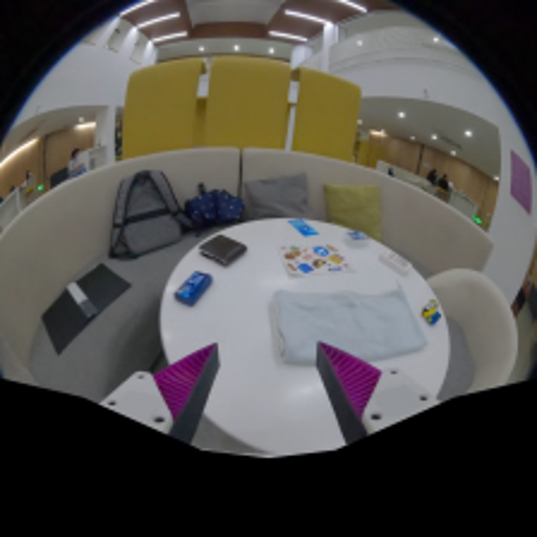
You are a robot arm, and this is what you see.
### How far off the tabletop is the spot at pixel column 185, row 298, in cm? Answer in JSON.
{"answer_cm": 1.5}

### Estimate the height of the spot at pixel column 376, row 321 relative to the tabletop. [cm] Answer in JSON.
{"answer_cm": 1.6}

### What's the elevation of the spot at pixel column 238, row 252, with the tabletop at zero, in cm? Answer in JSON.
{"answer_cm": 2.0}

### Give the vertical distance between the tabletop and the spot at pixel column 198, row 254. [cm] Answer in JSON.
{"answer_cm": 0.0}

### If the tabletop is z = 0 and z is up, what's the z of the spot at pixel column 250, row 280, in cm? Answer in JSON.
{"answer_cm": 0.0}

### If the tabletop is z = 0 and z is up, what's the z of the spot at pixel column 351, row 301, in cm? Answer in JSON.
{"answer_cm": 1.9}

